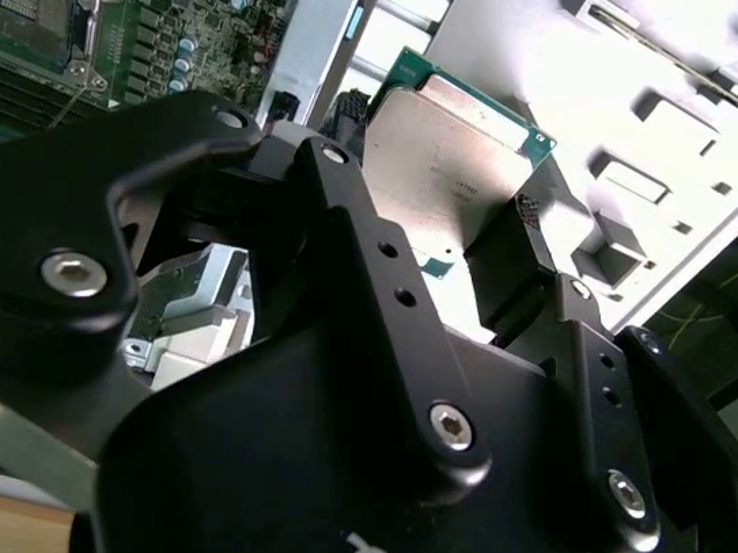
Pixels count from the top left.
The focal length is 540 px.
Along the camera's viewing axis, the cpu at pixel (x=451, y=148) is 14.8 cm out.
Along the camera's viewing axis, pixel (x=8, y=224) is 6.7 cm out.
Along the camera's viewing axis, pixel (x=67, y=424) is 6.3 cm out.
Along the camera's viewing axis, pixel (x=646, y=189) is 38.6 cm out.
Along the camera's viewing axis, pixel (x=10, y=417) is 6.2 cm out.
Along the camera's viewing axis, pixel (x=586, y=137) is 36.8 cm out.
